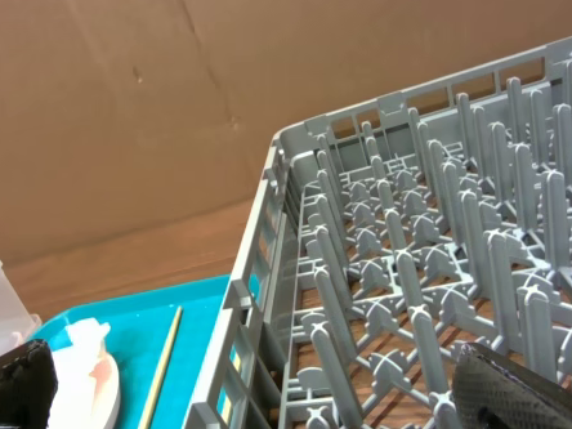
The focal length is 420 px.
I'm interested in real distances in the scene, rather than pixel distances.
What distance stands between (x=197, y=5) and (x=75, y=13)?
169 mm

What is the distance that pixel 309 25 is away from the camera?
0.522 m

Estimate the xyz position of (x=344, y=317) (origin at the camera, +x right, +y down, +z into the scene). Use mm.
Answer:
(39, 70, 289)

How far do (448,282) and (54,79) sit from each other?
577 mm

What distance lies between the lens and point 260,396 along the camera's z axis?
26.8 cm

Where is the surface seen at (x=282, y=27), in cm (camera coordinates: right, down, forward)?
(-0.5, -23.6, 52.5)

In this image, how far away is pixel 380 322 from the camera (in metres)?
0.325

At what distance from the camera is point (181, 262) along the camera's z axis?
1.798 ft

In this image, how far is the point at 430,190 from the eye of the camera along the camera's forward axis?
463 millimetres

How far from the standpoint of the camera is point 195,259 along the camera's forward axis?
543 mm

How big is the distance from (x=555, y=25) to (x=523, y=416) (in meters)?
0.567

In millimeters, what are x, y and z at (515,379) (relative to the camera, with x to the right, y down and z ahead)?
(41, 30, 79)

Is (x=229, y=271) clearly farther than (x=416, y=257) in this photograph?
Yes

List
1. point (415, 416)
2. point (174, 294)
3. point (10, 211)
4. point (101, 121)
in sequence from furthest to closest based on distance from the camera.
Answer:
point (10, 211) → point (101, 121) → point (174, 294) → point (415, 416)

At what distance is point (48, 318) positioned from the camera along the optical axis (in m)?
0.532

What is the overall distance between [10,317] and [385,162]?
50.4 centimetres

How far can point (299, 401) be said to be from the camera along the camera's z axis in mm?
297

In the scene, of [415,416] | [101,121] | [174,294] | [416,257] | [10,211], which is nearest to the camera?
[415,416]

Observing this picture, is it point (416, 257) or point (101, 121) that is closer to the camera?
point (416, 257)

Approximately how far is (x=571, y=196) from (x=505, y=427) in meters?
0.370

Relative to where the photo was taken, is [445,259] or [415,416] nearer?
[415,416]

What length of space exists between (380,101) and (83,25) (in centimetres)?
40.7

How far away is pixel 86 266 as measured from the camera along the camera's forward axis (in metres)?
0.641
